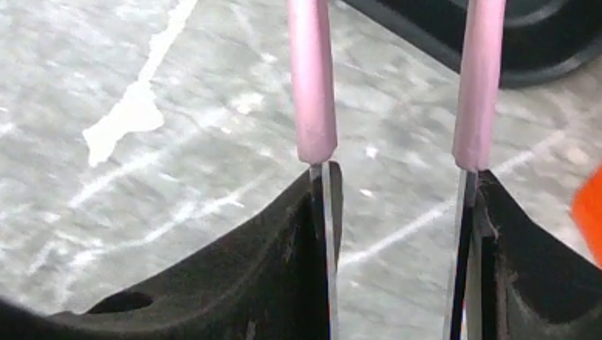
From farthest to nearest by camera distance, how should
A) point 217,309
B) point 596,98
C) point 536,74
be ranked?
point 596,98 > point 536,74 > point 217,309

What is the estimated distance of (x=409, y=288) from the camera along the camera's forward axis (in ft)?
0.939

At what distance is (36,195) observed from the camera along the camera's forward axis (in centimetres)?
27.6

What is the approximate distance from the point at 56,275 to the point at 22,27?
103mm

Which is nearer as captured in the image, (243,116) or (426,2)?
(426,2)

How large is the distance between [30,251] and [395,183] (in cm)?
14.4

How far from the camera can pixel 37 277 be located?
0.294 m

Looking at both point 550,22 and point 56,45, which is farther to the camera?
point 56,45

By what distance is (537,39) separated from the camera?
22.0 centimetres

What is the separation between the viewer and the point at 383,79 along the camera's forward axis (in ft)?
0.794

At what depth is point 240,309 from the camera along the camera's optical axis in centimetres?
8.1

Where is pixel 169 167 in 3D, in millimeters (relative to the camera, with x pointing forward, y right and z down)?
(266, -48, -2)

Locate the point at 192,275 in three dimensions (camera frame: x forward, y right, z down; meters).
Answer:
(0.092, -0.013, 0.013)

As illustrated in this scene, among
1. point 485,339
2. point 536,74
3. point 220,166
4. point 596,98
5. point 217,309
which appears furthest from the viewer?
point 220,166

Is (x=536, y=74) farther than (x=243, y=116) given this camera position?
No

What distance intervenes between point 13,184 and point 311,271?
0.181m

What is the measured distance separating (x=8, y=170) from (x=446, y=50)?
0.168 m

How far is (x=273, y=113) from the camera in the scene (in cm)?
25.2

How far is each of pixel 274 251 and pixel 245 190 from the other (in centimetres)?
17.0

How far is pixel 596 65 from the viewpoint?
23.3cm

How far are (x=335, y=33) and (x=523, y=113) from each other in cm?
7.7

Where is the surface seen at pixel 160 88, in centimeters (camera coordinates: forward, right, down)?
(25.1, -4.9, -3.0)

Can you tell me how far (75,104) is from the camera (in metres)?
0.256
